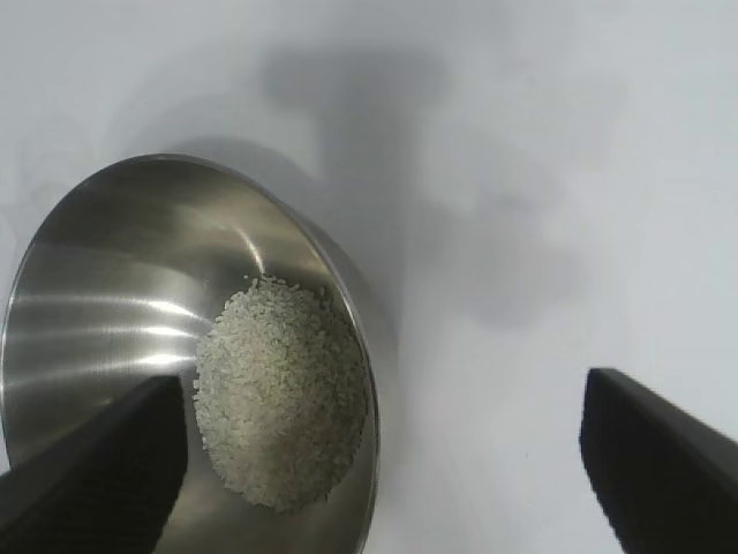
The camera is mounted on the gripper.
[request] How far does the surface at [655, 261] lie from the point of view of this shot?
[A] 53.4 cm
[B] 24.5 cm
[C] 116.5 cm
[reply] [B] 24.5 cm
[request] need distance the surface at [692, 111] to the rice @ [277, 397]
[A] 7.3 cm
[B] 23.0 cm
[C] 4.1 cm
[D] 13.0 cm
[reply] [B] 23.0 cm
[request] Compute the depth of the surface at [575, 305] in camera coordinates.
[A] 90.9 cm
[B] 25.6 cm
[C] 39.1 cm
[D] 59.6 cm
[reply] [B] 25.6 cm
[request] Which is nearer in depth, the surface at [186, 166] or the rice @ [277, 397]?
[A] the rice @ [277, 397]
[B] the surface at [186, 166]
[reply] [B] the surface at [186, 166]
